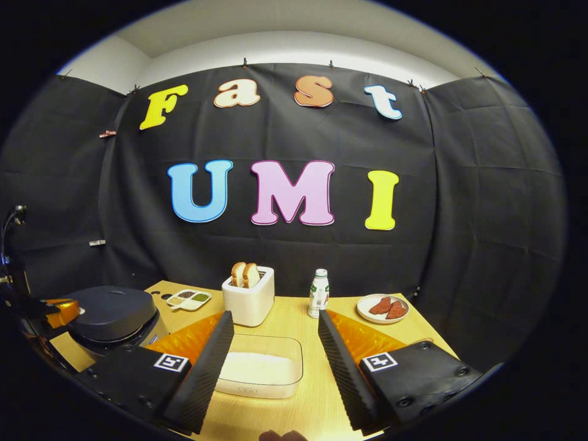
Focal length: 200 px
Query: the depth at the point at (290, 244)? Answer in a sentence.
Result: The distance between the lens and the point at (290, 244) is 89.0 centimeters.
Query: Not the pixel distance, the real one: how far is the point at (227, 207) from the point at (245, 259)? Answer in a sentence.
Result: distance from the point at (227, 207) to the point at (245, 259) is roughly 28.2 centimeters
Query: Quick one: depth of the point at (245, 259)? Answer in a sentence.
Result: The estimated depth of the point at (245, 259) from the camera is 87.9 centimeters.
